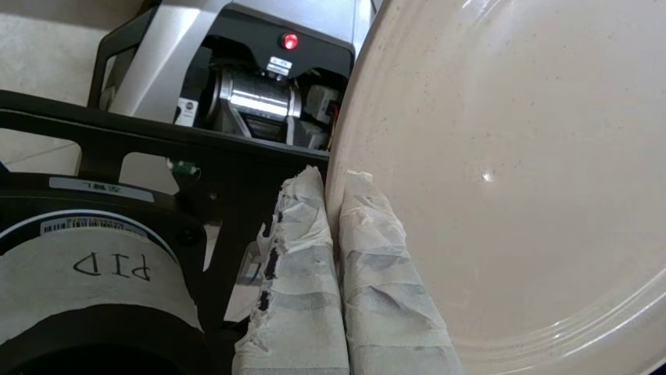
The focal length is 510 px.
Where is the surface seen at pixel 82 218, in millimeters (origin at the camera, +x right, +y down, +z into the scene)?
(-91, 11, 176)

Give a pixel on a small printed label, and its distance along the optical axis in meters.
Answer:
[80, 225], 0.173 meters

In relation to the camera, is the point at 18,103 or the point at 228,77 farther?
the point at 228,77

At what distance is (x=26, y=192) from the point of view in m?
0.174

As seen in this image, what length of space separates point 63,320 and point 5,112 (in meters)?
0.092

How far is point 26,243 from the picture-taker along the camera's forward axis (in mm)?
165

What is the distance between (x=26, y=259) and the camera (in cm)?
15.4

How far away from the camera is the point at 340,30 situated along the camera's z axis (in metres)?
0.904

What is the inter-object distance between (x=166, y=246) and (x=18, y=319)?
74mm

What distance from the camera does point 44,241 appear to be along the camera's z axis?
163mm

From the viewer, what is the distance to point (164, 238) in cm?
19.9

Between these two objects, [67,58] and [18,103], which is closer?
[18,103]

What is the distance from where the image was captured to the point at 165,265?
175mm

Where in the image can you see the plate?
(567, 165)

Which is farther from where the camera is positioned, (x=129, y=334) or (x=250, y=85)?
(x=250, y=85)

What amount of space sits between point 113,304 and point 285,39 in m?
0.790

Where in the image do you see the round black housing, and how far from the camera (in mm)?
[61,322], 126 mm

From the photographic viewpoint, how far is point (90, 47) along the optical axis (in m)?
0.977

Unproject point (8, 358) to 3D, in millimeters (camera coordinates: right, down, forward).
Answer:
(-86, 45, 123)

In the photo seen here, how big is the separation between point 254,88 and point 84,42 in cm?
36.0
